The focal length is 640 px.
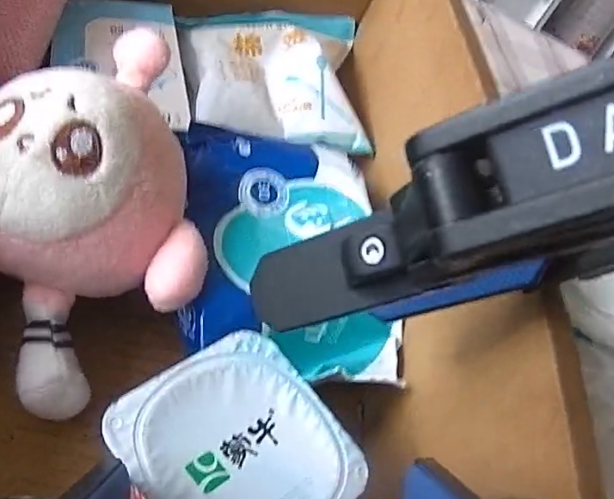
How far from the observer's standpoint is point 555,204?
86 mm

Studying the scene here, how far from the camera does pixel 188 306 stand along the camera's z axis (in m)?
0.242

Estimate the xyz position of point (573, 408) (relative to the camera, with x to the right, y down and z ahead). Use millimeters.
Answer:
(74, 42, 164)

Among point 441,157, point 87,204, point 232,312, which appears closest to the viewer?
point 441,157

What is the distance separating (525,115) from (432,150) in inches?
0.65

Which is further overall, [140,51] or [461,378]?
[140,51]

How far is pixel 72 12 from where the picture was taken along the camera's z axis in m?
0.326

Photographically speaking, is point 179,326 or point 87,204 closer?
point 87,204

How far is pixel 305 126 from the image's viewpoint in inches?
12.83

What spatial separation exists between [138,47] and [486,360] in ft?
0.635

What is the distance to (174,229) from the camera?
8.95 inches

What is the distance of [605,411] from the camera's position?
234mm

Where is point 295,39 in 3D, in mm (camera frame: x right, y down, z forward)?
(-6, -123, 363)

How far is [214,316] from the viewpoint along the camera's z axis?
0.239 metres

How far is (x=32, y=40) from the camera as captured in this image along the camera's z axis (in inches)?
11.47

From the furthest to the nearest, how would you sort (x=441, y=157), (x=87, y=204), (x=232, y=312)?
(x=232, y=312) > (x=87, y=204) > (x=441, y=157)

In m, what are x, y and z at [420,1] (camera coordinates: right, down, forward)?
(0.061, -0.134, 0.327)

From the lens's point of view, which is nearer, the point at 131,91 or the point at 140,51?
the point at 131,91

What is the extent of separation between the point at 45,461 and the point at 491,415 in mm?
149

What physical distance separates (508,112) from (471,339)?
13.4 cm

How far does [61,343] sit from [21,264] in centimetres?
3.1

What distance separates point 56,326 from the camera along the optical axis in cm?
21.3

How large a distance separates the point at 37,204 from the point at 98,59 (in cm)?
14.1
